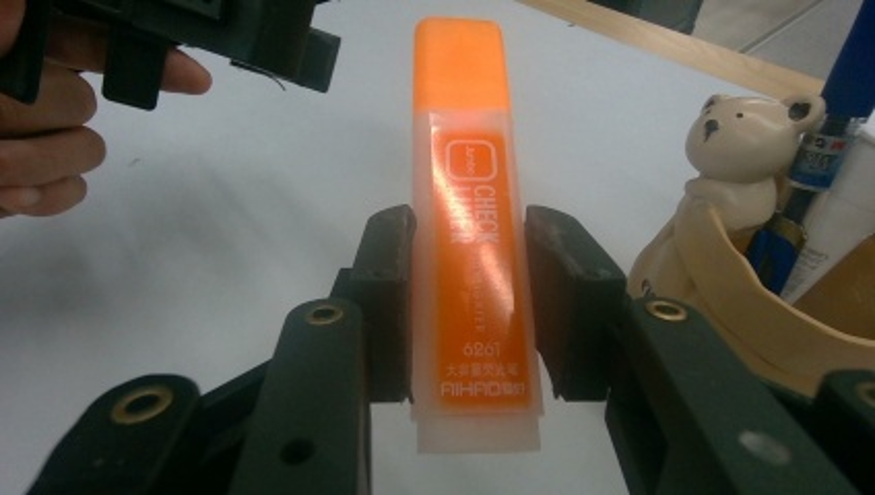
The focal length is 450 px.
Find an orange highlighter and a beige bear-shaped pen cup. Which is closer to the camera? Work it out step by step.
Orange highlighter: at (467, 194), depth ≈ 9.2 cm
Beige bear-shaped pen cup: at (739, 300), depth ≈ 11.8 cm
Compare the depths: 9.2 < 11.8
Closer to the camera: orange highlighter
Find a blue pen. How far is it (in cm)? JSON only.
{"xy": [849, 71], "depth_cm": 11.1}
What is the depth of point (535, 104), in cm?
31.5
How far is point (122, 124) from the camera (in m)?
0.309
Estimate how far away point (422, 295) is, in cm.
8.6
